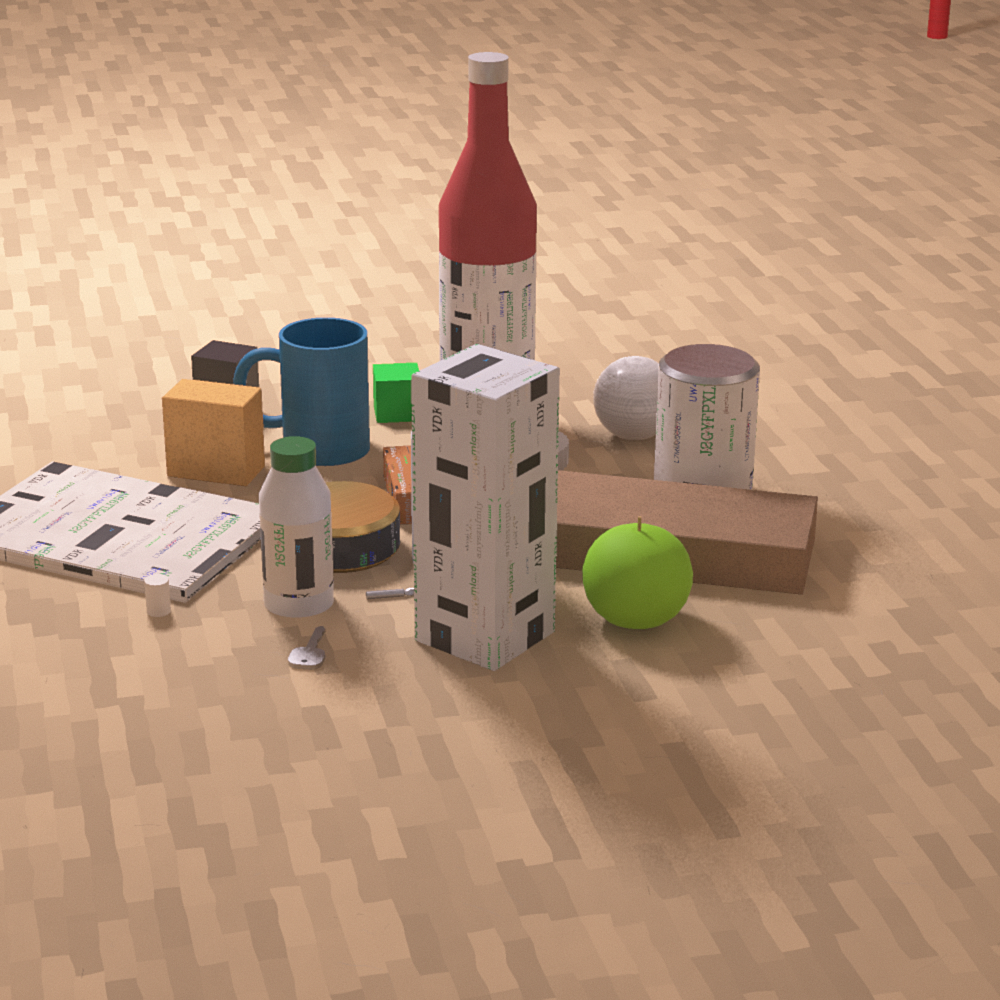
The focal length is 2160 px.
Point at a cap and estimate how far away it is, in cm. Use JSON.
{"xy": [157, 595], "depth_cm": 144.6}
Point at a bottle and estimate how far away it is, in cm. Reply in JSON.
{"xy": [487, 229], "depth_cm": 163.2}
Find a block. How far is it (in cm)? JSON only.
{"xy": [393, 391], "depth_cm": 173.8}
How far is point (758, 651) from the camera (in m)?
1.415
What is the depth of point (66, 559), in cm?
150.5
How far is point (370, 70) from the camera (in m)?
2.763
